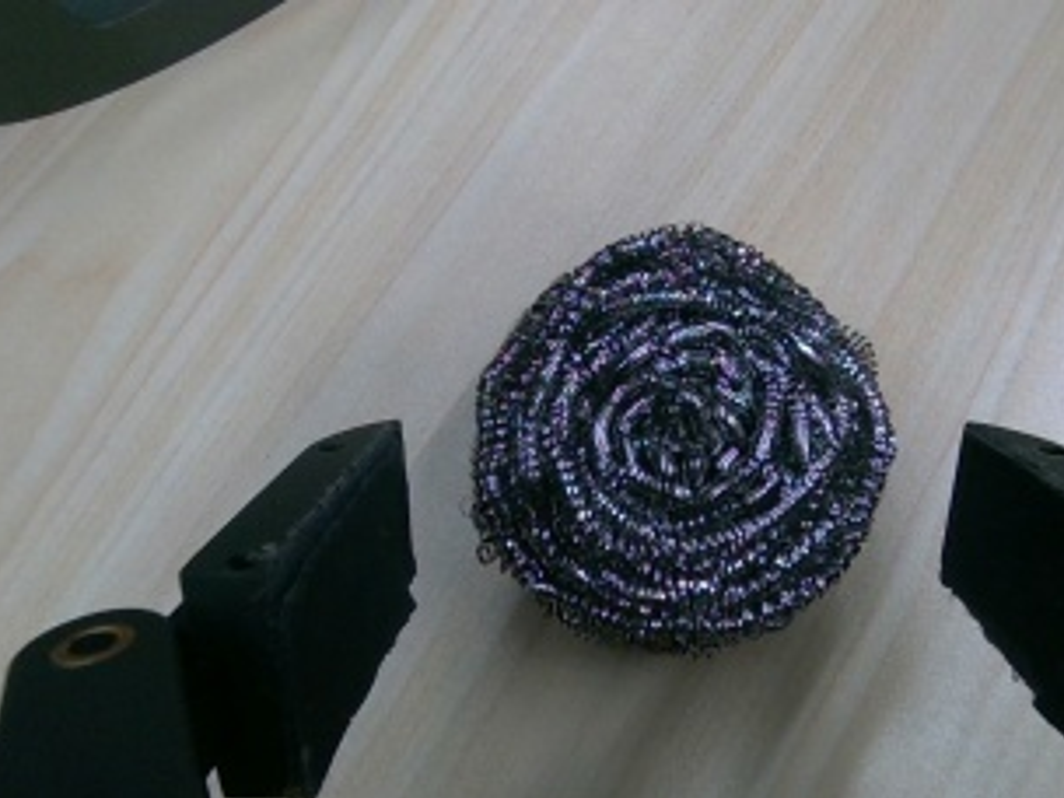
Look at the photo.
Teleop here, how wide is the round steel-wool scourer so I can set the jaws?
5.4 cm
